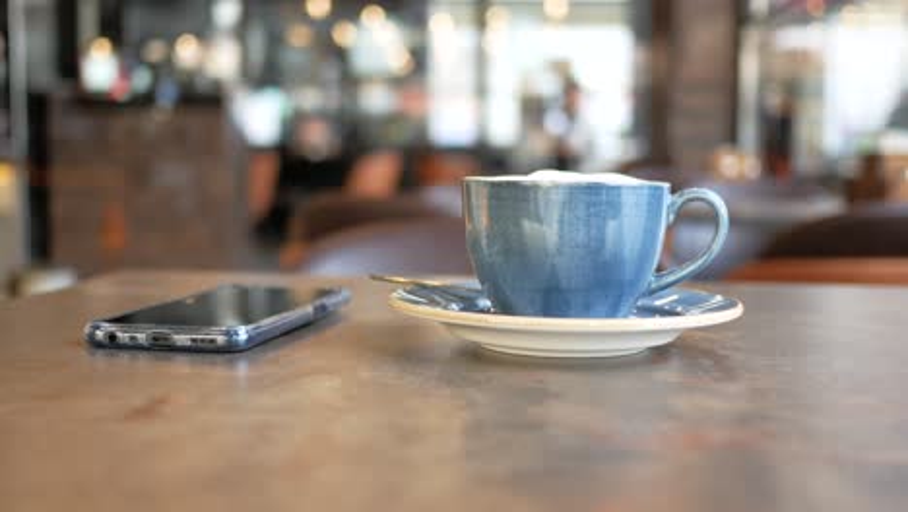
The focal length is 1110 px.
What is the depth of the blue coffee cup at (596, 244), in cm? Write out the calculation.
Edges: (465, 236), (727, 236)
Real span across the line of sight: about 15.5 cm
Span in pixels = 727 - 465 = 262 px
Distance = focal length * real span / span in pixels = 1110 * 15.5 / 262 = 65.7 cm
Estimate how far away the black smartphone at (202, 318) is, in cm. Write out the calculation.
Edges: (85, 337), (350, 293)
Real span across the line of sight: about 16.4 cm
Span in pixels = sqrt((350 - 85)^2 + (337 - 293)^2) = 269 px
Distance = focal length * real span / span in pixels = 1110 * 16.4 / 269 = 67.7 cm
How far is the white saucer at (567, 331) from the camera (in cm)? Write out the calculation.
Edges: (393, 307), (744, 309)
Real span across the line of sight: about 19.4 cm
Span in pixels = sqrt((744 - 393)^2 + (309 - 307)^2) = 351 px
Distance = focal length * real span / span in pixels = 1110 * 19.4 / 351 = 61.4 cm
